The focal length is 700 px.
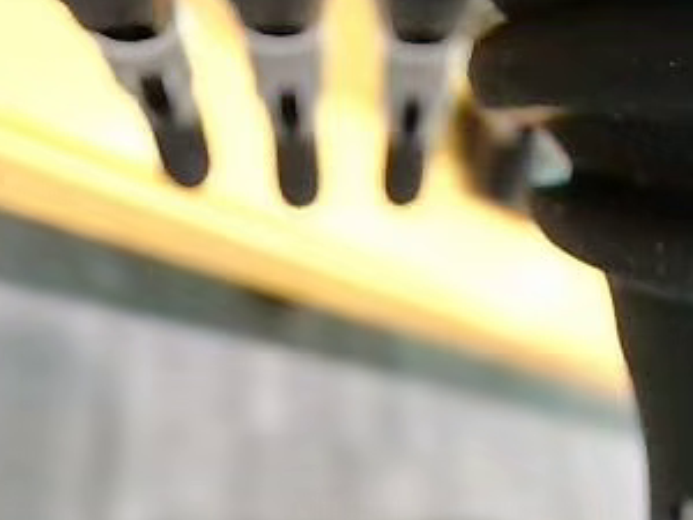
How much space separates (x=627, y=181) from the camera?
0.068m

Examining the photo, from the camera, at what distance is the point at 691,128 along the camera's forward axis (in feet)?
0.191

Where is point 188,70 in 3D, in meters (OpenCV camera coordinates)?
(-0.030, -0.036, 0.137)

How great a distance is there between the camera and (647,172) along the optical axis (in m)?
0.065

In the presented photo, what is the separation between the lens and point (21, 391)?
0.487 m

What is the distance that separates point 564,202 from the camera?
7.5 cm

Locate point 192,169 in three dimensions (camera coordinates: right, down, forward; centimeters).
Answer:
(-3.5, -2.0, 16.0)

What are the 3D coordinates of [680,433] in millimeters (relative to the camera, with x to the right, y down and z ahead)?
(36, 19, 75)

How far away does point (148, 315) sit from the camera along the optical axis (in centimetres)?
57.8

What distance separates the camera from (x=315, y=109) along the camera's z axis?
0.458 feet

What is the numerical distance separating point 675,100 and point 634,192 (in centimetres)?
1.3

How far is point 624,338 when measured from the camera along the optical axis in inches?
3.11

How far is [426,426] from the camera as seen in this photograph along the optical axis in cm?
77.5
